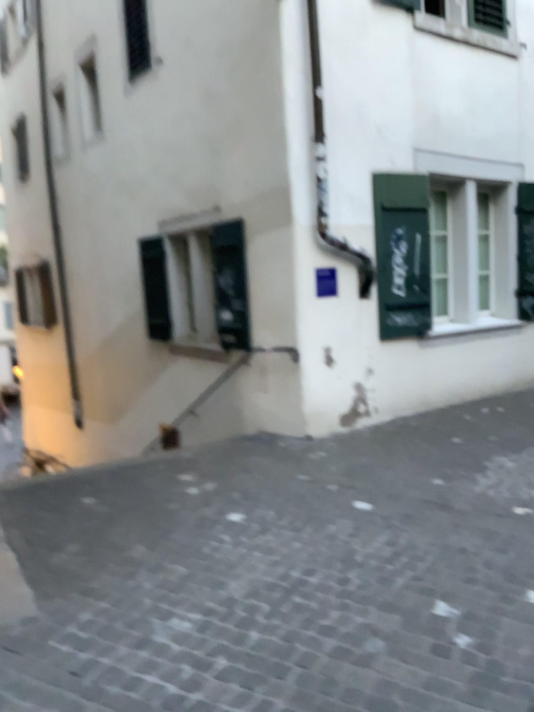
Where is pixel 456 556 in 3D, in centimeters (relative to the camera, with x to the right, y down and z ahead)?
(99, 109, 312)

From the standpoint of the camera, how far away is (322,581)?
2.87 meters

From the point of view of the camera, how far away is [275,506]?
3.90 meters

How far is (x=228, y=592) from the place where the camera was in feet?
9.18

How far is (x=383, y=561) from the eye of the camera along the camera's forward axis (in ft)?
10.1

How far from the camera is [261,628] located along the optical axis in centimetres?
249

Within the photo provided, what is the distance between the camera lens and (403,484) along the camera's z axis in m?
4.24

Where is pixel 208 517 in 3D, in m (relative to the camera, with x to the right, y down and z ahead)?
(-0.36, 1.07, 3.77)

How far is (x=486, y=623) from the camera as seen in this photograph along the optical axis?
98.9 inches

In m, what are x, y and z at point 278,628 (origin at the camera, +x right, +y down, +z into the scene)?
(0.05, 1.16, 2.48)

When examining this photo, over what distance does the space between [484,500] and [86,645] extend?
8.61 feet

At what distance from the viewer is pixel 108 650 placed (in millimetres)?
2373

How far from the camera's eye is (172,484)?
4527 mm

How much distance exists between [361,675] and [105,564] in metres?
1.57
